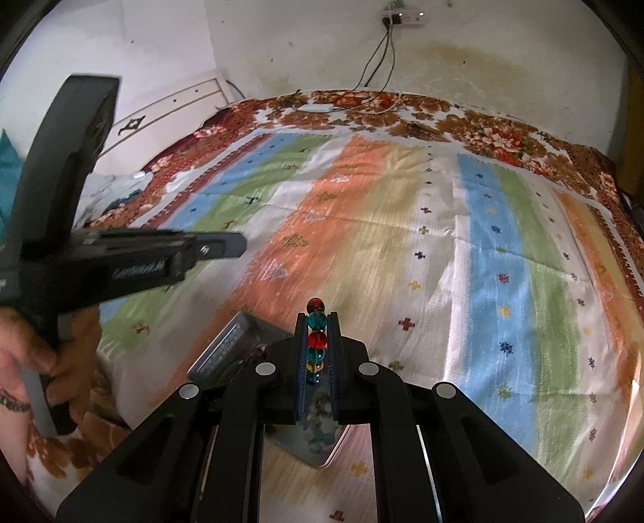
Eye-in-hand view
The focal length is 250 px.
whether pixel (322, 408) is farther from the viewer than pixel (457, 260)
No

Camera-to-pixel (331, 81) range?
Pixel (331, 81) sits 91.0 centimeters from the camera.

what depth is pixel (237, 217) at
The image puts pixel (237, 217) at a depth of 45.3 centimeters.

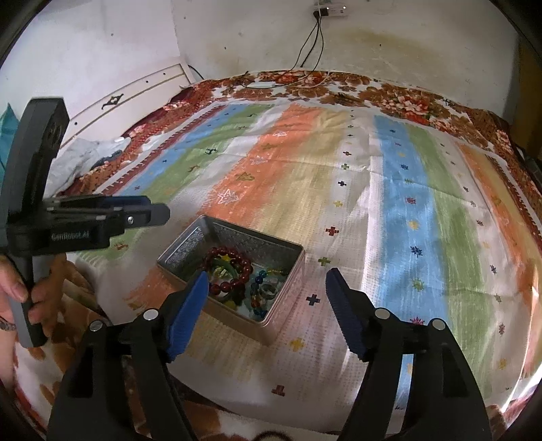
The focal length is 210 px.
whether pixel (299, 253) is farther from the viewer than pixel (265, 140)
No

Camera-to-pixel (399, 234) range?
Pixel (399, 234) sits 28.5 centimeters from the camera.

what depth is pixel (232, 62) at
The image puts pixel (232, 62) at a depth of 98.9 centimeters.

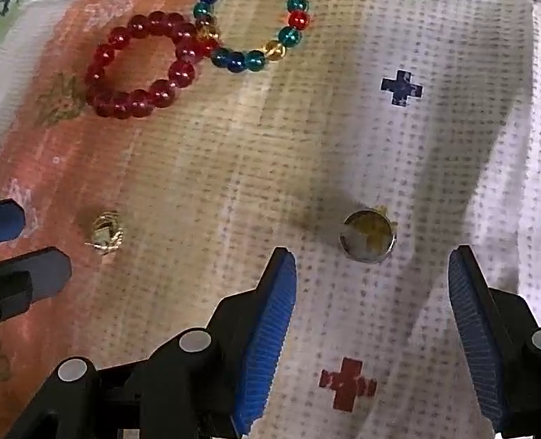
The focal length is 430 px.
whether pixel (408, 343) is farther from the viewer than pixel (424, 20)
No

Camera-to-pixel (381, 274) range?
Pixel (381, 274) sits 14.9 centimeters from the camera.

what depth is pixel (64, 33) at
The image puts pixel (64, 33) at a depth of 24.6 centimeters.

